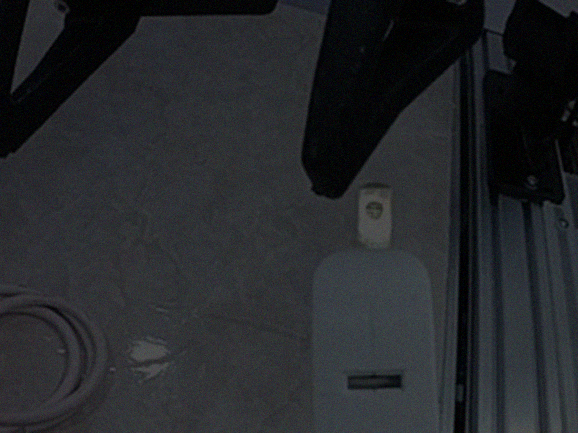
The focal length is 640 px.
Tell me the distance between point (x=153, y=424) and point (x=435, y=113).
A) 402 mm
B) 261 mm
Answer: A)
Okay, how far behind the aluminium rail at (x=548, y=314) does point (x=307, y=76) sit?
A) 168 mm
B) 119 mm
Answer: A)
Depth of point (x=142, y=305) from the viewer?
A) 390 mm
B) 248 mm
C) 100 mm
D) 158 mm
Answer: A)
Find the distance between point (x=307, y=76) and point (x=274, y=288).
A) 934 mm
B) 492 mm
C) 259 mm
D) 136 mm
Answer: C)
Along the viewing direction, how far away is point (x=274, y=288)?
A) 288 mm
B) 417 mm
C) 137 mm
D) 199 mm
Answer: B)
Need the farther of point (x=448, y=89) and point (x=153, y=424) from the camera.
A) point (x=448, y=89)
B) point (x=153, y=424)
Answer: A)
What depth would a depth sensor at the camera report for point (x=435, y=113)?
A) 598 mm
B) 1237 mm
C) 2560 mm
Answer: A)
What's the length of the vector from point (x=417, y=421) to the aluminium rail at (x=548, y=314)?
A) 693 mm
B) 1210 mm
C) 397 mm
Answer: C)
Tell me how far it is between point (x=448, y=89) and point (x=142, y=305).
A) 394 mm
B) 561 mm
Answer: A)
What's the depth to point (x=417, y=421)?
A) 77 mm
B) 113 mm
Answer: A)
